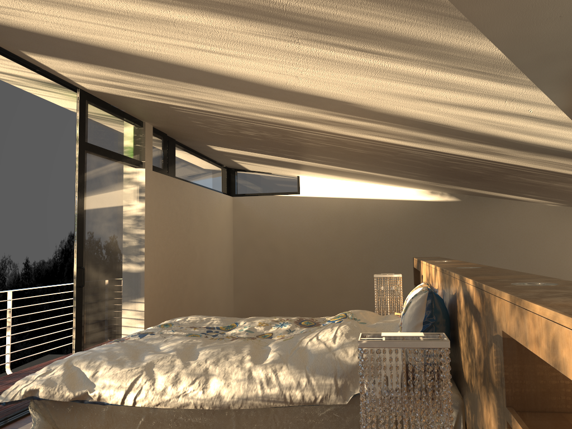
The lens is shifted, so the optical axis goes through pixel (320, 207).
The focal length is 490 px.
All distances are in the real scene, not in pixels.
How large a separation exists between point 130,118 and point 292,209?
3.45 m

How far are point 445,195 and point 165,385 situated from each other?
20.0 feet

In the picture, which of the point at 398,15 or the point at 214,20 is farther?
the point at 214,20

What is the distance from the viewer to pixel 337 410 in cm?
215

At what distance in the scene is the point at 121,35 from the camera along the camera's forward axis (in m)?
2.77

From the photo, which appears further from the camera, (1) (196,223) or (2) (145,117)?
(1) (196,223)

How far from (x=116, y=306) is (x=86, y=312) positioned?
47 cm

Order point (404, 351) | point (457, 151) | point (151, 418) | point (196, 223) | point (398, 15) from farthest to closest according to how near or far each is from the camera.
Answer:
point (196, 223) → point (457, 151) → point (151, 418) → point (398, 15) → point (404, 351)

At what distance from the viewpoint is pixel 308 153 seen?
5.82m

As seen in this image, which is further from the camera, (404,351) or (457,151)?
(457,151)

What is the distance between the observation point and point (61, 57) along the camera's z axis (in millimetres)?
3337

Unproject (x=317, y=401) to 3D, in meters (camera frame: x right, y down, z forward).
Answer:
(-0.01, 0.85, 2.14)

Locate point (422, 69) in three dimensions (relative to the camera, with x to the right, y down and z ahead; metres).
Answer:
(0.55, -0.75, 2.67)

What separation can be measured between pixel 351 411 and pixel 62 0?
2.36m

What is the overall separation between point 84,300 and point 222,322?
1.37m

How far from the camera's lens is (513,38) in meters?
2.20

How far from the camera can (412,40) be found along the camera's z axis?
2.32 meters

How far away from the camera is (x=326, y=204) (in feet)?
25.9

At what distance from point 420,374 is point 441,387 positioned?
61mm

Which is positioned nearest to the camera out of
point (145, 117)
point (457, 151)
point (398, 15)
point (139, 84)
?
point (398, 15)

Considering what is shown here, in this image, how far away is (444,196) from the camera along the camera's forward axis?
765 centimetres

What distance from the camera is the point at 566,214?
24.3ft

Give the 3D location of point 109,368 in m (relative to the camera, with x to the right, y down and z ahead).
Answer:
(-1.00, 0.77, 2.34)
